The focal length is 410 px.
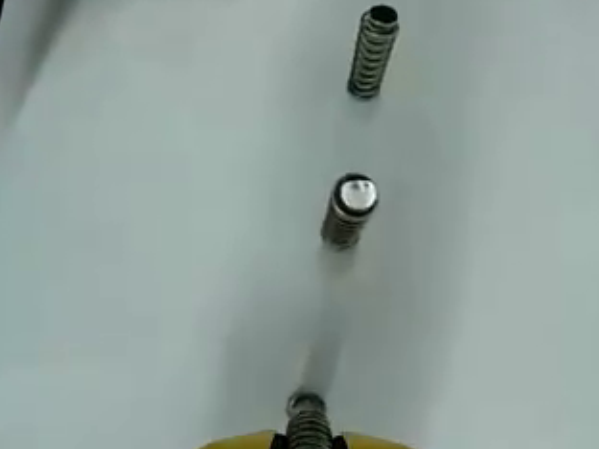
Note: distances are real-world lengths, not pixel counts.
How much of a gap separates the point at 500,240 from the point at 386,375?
8.5cm

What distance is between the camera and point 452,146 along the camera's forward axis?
0.194 m

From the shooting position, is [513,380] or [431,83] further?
[431,83]

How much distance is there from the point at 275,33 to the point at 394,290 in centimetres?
15.0

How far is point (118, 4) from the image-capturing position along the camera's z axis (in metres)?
0.218

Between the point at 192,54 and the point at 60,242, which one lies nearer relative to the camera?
the point at 60,242

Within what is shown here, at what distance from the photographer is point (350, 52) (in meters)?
0.207

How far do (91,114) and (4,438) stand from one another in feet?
0.602

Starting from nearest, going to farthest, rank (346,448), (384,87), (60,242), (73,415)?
(346,448)
(73,415)
(60,242)
(384,87)

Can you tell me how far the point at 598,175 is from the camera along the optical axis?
0.193m

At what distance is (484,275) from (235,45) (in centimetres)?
17.5

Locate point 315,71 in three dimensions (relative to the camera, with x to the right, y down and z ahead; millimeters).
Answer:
(8, -80, 203)

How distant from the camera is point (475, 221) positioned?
0.184m

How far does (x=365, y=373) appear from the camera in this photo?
0.546ft

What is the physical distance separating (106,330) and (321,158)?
12.9cm

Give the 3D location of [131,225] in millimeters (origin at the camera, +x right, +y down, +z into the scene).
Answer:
(-79, -1, 182)

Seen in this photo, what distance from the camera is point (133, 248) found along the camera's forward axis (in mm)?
179

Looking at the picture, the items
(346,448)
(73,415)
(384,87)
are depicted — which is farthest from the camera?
(384,87)

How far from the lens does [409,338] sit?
17.0 cm

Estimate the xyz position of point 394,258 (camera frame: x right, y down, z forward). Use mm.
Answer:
(43, 15, 179)

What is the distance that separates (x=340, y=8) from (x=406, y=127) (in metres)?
0.086

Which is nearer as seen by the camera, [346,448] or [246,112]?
[346,448]

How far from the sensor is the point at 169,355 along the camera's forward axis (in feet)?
0.548
